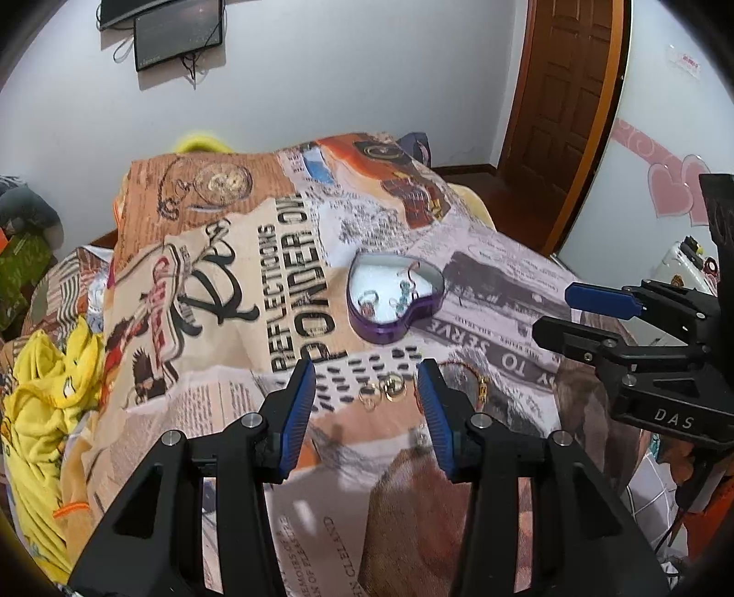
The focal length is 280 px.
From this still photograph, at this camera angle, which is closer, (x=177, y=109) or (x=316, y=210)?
(x=316, y=210)

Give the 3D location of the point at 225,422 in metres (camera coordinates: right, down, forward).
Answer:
(-0.102, 0.090, 0.169)

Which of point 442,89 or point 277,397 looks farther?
point 442,89

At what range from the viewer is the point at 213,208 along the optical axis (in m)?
0.460

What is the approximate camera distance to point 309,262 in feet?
1.074

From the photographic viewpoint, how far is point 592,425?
0.174 metres

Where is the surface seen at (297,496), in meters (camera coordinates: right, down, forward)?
(-0.043, 0.123, 0.138)

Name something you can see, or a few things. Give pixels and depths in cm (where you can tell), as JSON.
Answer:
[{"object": "purple heart-shaped box", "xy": [394, 298], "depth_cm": 27.2}, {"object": "newspaper-print bedspread", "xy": [239, 284], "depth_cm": 29.6}, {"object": "monitor", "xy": [179, 34]}, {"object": "brown door", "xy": [564, 92], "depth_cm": 110.1}]

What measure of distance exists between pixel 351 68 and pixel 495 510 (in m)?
1.592

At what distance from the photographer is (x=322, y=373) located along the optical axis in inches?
9.37

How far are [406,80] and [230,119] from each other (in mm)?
972

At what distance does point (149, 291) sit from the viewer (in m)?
0.357

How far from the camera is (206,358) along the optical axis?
0.217 metres

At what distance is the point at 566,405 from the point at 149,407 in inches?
15.15

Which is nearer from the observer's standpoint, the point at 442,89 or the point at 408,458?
the point at 408,458

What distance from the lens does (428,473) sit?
0.171m

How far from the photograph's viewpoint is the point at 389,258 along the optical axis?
1.004 ft

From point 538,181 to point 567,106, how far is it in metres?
0.625
